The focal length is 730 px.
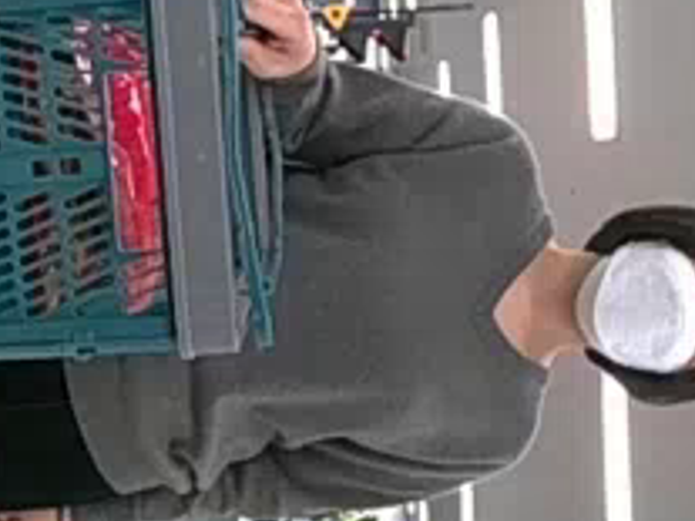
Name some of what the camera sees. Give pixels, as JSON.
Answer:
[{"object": "crate", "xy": [55, 334]}]

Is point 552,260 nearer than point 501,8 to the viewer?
Yes

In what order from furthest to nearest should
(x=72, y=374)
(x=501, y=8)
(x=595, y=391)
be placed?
1. (x=501, y=8)
2. (x=595, y=391)
3. (x=72, y=374)

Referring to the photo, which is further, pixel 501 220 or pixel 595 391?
pixel 595 391

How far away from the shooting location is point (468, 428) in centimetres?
81.4

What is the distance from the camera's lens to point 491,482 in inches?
296.34

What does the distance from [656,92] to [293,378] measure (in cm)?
327.8

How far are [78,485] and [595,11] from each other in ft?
13.11

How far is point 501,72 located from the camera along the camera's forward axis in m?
6.23

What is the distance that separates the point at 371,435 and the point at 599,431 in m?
4.14

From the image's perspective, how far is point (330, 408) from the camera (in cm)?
77.6

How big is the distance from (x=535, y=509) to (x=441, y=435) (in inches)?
224.34

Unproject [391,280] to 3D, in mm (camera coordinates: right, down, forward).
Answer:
(43, 21, 773)

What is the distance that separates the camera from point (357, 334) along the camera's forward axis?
77.0 centimetres

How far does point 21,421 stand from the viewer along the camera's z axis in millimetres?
763

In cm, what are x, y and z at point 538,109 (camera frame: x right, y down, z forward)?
(132.8, -107.2, 530.2)

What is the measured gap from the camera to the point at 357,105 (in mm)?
784

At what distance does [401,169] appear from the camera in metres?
0.79
